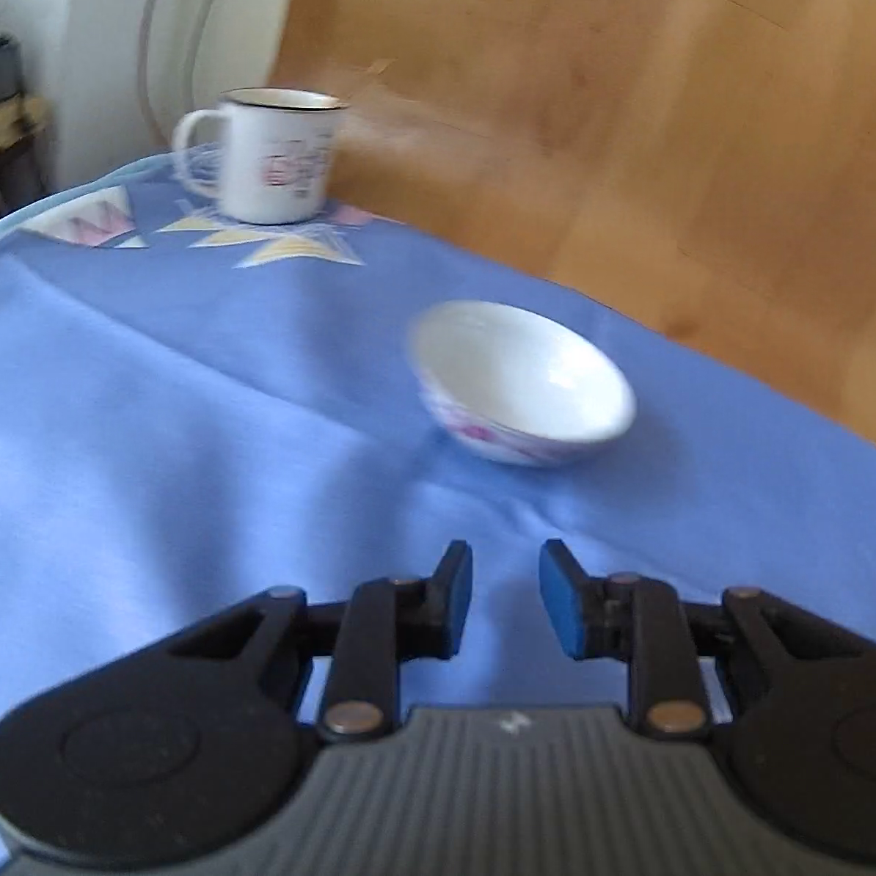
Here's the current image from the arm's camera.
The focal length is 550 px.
Taking min over x of the image's centre point and the white enamel mug, which would be picked, the object or the centre? the object
Would swinging the camera left bring the white enamel mug closer to the middle of the image? yes
